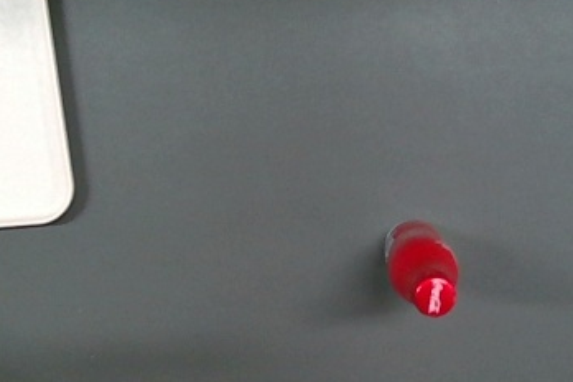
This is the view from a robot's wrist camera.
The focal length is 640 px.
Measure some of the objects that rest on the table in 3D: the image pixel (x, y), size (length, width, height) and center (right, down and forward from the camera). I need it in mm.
- red bottle: [423, 270], [44, 39, 205], [98, 48, 484] mm

